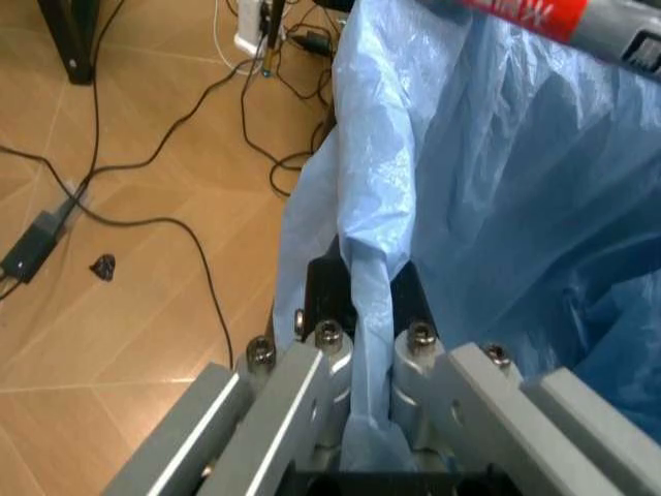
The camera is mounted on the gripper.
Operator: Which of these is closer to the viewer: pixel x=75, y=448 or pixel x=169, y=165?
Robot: pixel x=75, y=448
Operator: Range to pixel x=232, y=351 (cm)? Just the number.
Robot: 81.4
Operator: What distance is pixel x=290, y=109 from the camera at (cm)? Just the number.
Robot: 113.2
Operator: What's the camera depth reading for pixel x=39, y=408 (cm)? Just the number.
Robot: 68.4
